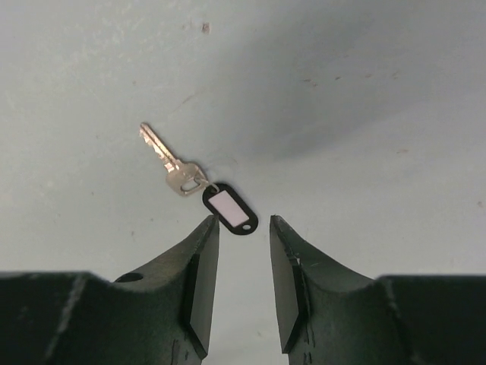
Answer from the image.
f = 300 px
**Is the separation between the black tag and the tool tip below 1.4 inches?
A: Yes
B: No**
B

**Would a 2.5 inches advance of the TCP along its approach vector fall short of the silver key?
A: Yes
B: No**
B

